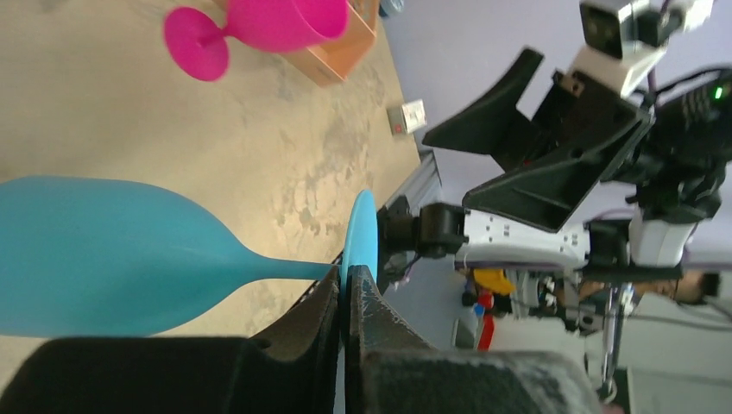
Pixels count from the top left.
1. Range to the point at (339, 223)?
Looks like 22.8 inches.
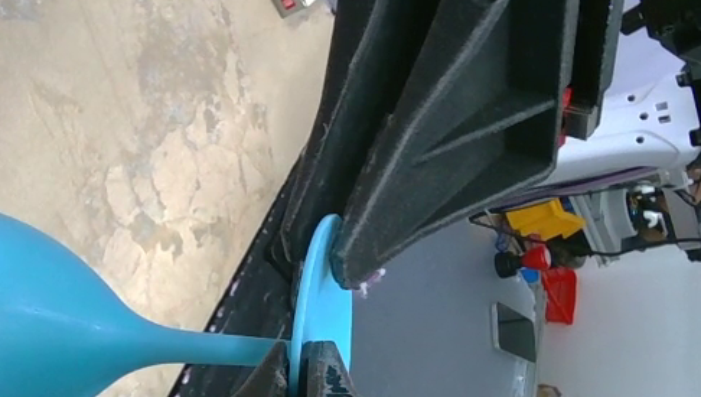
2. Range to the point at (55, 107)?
Looks like 16.4 inches.
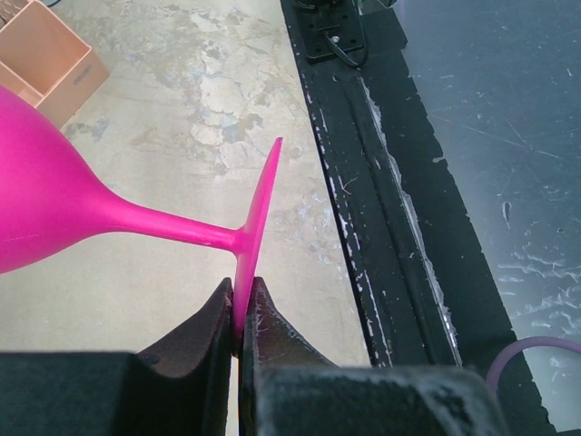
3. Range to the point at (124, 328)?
Looks like 13.9 inches.
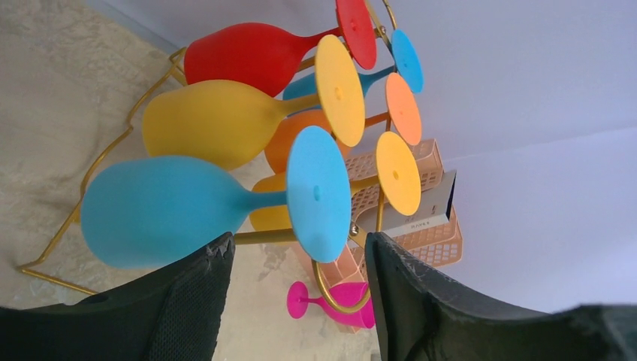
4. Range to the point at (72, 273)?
Looks like 13.9 inches.
